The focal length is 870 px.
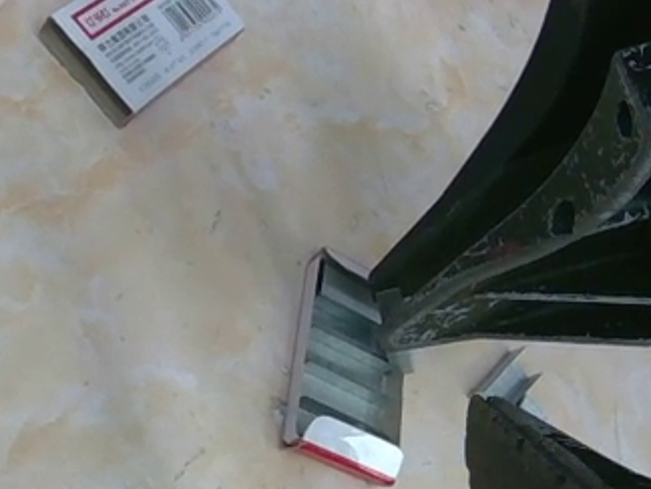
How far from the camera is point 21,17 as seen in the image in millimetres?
268

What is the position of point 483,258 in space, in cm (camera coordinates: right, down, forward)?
(4.0, 0.4, 23.1)

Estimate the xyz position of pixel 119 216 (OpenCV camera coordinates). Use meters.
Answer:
(-0.063, -0.009, 0.260)

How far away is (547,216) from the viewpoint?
0.214 metres

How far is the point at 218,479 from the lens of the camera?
9.61 inches

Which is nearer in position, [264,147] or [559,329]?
[559,329]

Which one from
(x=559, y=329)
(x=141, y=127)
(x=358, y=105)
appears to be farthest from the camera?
(x=358, y=105)

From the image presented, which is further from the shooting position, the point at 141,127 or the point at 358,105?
the point at 358,105

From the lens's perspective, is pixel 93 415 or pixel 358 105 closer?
pixel 93 415

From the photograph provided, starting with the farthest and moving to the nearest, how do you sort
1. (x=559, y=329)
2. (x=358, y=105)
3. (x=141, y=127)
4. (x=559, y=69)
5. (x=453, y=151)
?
1. (x=453, y=151)
2. (x=358, y=105)
3. (x=141, y=127)
4. (x=559, y=329)
5. (x=559, y=69)

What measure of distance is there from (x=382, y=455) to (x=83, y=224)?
0.116 metres

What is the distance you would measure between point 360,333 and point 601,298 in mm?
82

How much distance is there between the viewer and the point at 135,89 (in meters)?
0.270

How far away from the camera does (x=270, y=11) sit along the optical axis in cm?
34.6

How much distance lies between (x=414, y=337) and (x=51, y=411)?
10.8 cm

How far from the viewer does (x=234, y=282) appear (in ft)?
0.911

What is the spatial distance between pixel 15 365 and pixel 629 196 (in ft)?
0.500

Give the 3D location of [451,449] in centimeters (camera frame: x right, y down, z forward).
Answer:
(4.3, 7.2, 30.8)

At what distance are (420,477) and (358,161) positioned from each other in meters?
0.121

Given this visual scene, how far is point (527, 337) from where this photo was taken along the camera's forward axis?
10.26 inches

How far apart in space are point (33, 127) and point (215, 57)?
84 mm

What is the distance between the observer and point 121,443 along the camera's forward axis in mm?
230

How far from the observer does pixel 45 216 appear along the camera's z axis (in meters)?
0.244
